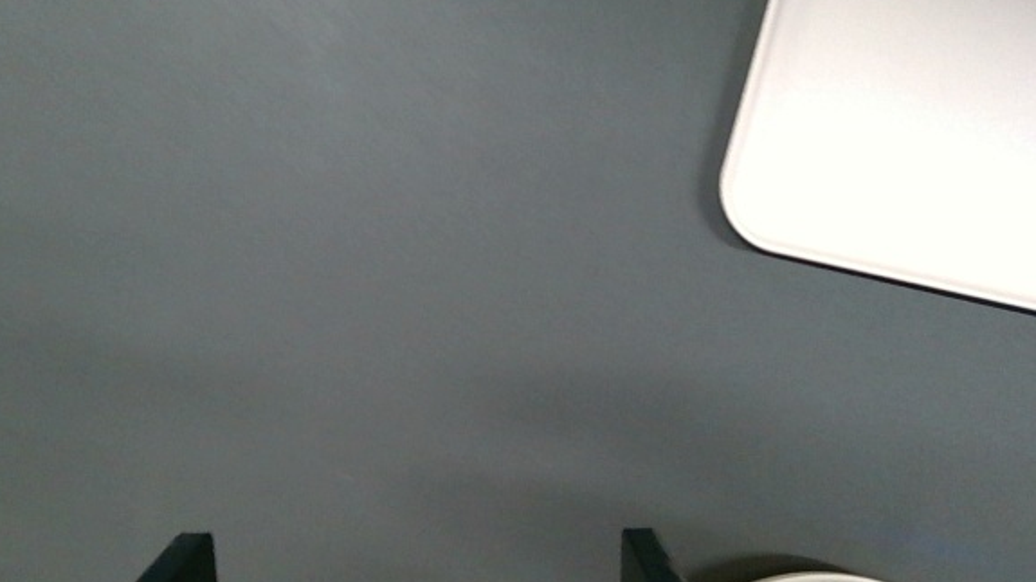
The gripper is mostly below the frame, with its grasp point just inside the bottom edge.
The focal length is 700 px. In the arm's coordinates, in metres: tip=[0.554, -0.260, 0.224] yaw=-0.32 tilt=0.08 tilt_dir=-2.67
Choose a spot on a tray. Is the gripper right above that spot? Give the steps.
Tray: pixel (910, 109)
Spot straight below the gripper: (470, 364)
Gap right in the picture ≈ 0.226 m
Gap up in the picture ≈ 0.132 m
Picture right, in the arm's axes = (cos(yaw), sin(yaw)) = (cos(-0.32), sin(-0.32)) = (0.949, -0.315)
Picture up, in the arm's axes = (-sin(yaw), cos(yaw)) = (0.315, 0.949)
Move = gap right × picture right + gap up × picture up = 0.226 × (0.949, -0.315) + 0.132 × (0.315, 0.949) = (0.256, 0.054) m
New position = tip + move = (0.554, -0.260) + (0.256, 0.054) = (0.810, -0.206) m
Distance to move = √(0.256² + 0.054²) = 0.262 m
Lined up (within 0.02 m)? 0.262 ≥ 0.02, so no
